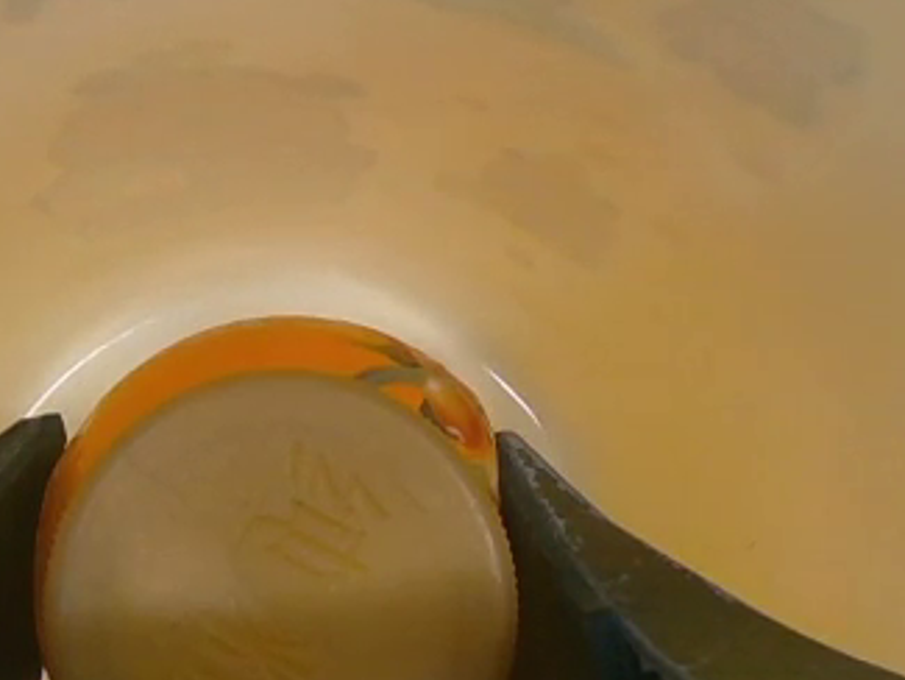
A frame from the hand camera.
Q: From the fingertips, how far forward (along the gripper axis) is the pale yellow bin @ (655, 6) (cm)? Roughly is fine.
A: 4 cm along the approach axis.
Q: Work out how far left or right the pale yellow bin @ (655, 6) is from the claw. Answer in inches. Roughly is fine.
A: Probably 2 in to the right.
